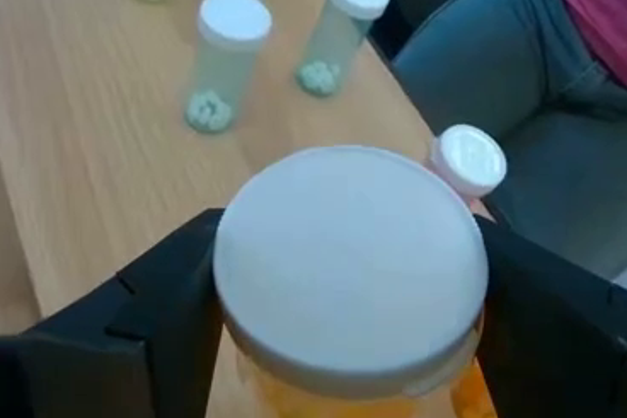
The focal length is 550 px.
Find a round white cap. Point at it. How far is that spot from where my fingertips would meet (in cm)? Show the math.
Where the fingertips would meet: at (349, 241), depth ≈ 11.0 cm
Round white cap: at (351, 253), depth ≈ 9.2 cm
Forward = object depth - fingertip depth = 9.2 - 11.0 = -1.8 cm
Right of the fingertips ≈ -0.1 cm
Down from the fingertips ≈ -0.1 cm
Straight-line distance = √(forward² + right² + down²) = √((-1.8)² + (-0.1)² + (-0.1)²) = 1.8 cm
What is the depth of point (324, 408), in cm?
8.8
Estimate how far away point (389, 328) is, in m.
0.08
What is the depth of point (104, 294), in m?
0.07
